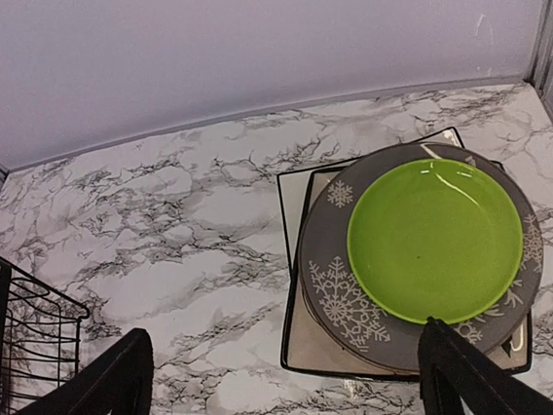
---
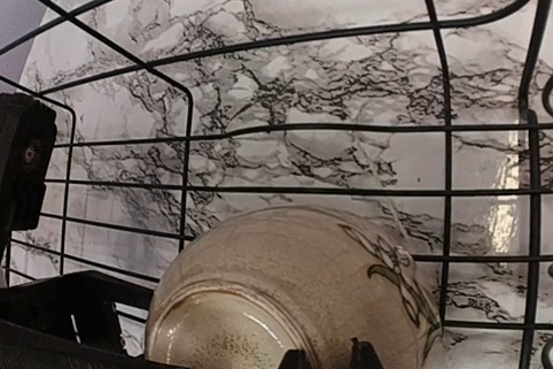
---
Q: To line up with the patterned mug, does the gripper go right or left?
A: left
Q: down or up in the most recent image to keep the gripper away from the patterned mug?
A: down
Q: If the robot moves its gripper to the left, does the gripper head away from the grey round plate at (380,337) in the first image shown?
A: yes
